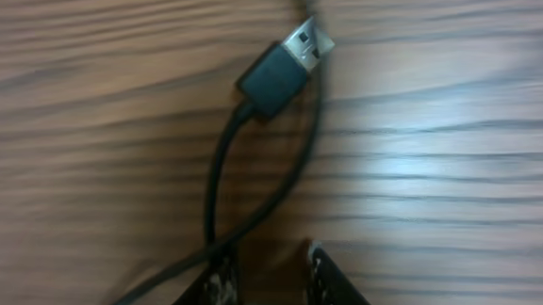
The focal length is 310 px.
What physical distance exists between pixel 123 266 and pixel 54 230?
0.031m

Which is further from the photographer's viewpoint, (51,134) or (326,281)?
(51,134)

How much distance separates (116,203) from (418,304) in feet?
0.342

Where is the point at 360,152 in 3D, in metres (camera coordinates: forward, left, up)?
(0.093, -0.027, 0.000)

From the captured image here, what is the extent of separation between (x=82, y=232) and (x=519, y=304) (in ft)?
0.468

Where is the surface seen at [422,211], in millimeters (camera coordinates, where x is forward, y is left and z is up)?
(90, -45, -18)

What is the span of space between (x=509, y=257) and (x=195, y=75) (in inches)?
4.34

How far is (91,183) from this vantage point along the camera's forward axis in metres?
0.110

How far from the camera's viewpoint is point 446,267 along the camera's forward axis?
8.9 centimetres

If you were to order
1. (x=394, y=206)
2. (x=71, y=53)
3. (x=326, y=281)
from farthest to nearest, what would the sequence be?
(x=71, y=53) > (x=394, y=206) > (x=326, y=281)

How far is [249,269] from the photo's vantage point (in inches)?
3.91

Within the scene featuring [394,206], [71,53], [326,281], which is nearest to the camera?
[326,281]

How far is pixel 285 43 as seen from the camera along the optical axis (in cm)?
9.4

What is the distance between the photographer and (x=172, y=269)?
0.104m

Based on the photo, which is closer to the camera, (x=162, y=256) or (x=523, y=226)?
(x=523, y=226)

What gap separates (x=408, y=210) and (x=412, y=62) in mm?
44

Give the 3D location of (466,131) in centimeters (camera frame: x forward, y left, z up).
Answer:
(8.7, -5.7, 0.6)

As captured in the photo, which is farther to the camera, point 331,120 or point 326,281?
point 331,120

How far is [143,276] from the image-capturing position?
10.6 centimetres

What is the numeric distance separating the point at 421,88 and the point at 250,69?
0.052 m

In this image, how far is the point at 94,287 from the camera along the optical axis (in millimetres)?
110

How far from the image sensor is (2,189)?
0.118 meters

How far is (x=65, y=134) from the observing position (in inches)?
4.43
